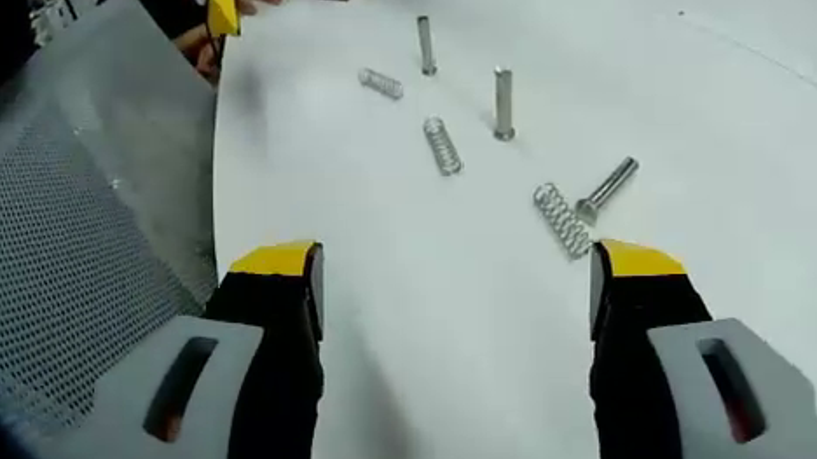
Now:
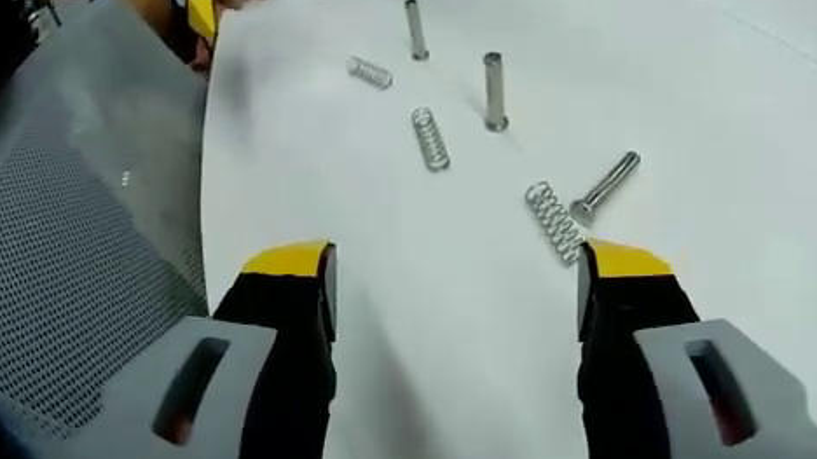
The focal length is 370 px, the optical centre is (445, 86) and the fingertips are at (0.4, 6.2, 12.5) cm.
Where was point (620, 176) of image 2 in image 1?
[619, 180]
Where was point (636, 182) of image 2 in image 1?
[634, 186]
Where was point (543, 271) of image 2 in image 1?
[551, 270]
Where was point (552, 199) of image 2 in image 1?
[559, 199]
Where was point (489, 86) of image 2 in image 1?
[499, 99]
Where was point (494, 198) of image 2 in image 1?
[503, 202]
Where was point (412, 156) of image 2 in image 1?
[425, 161]
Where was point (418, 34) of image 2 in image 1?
[428, 49]
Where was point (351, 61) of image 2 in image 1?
[364, 73]
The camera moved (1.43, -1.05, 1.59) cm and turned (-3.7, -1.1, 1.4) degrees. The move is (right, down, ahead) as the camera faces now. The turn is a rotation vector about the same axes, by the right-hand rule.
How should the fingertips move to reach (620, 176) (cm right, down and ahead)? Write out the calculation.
Match in image 1: (619, 180)
Lens distortion: large, but it mostly cancels out here
Without the rotation = (619, 180) rotated by (3.7, 1.1, -1.4) degrees = (627, 151)
Shift in y = 151 - 176 = -25 px
Pixels from centre = 151 - 86 = 65 px
Depth = (focal length * move down - pixels from centre * move ahead) / shift = (370 * (-1.05) - 65 * 1.59) / (-25) = (-388.5 - 103.35) / (-25) = -491.85 / (-25) = 19.7 cm
Right of the camera ≈ 10.4 cm
Down from the camera ≈ 5.3 cm
Offset = (right, down, depth) - fingertips = (10.4, 5.3, 19.7) - (0.4, 6.2, 12.5) = (10.0, -0.9, 7.2) cm
Between the fingers? no
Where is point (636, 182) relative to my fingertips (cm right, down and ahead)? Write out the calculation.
Match in image 1: (634, 186)
Lens distortion: large, but it mostly cancels out here
Without the rotation = (634, 186) rotated by (3.7, 1.1, -1.4) degrees = (642, 157)
Shift in y = 157 - 182 = -25 px
Pixels from centre = 157 - 86 = 71 px
Depth = (focal length * move down - pixels from centre * move ahead) / shift = (370 * (-1.05) - 71 * 1.59) / (-25) = (-388.5 - 112.89) / (-25) = -501.39 / (-25) = 20.1 cm
Right of the camera ≈ 11.8 cm
Down from the camera ≈ 5.9 cm
Offset = (right, down, depth) - fingertips = (11.8, 5.9, 20.1) - (0.4, 6.2, 12.5) = (11.4, -0.3, 7.6) cm
Between the fingers? no
